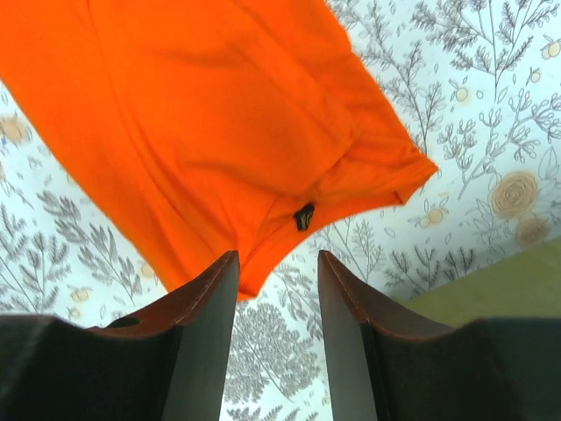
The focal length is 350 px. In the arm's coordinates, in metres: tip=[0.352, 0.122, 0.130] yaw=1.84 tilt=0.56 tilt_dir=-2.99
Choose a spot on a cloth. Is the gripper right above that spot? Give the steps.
Cloth: pixel (203, 118)
Where the gripper would land: (268, 193)
Offset right in the image ≈ -0.044 m
Offset up in the image ≈ 0.054 m
Image right, in the arm's axes = (cos(yaw), sin(yaw)) = (cos(1.84), sin(1.84)) = (-0.266, 0.964)
Image up, in the arm's axes = (-sin(yaw), cos(yaw)) = (-0.964, -0.266)
Move = offset right × image right + offset up × image up = -0.044 × (-0.266, 0.964) + 0.054 × (-0.964, -0.266) = (-0.040, -0.057) m
Goal = tip + move = (0.352, 0.122) + (-0.040, -0.057) = (0.312, 0.065) m
Length of the move = √((-0.040)² + (-0.057)²) = 0.070 m
Lined up (within 0.02 m)? 0.070 ≥ 0.02, so no
